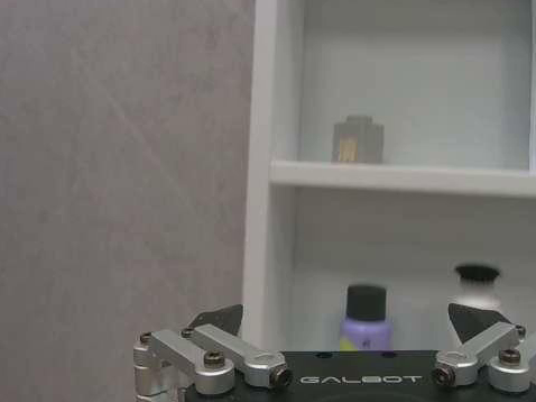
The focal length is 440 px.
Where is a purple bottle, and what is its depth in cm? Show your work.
Position in the image: (364, 326)
Edges: (345, 317), (386, 317)
Apparent size = 386 - 345 = 41 px
Physical size ~ 3.4 cm
Depth = focal length * physical size / apparent size = 440 * 3.4 / 41 = 36.5 cm
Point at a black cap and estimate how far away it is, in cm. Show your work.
Position in the image: (364, 300)
Edges: (347, 301), (385, 303)
Apparent size = sqrt((385 - 347)**2 + (303 - 301)**2) = 38 px
Physical size ~ 3.2 cm
Depth = focal length * physical size / apparent size = 440 * 3.2 / 38 = 37.1 cm
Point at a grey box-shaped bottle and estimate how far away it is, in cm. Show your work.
Position in the image: (358, 137)
Edges: (334, 138), (382, 139)
Apparent size = sqrt((382 - 334)**2 + (139 - 138)**2) = 48 px
Physical size ~ 4.2 cm
Depth = focal length * physical size / apparent size = 440 * 4.2 / 48 = 38.5 cm
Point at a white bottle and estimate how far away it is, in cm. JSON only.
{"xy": [477, 277], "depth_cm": 34.2}
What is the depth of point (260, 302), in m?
0.345
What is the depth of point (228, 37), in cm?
45.1
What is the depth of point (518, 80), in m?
0.397
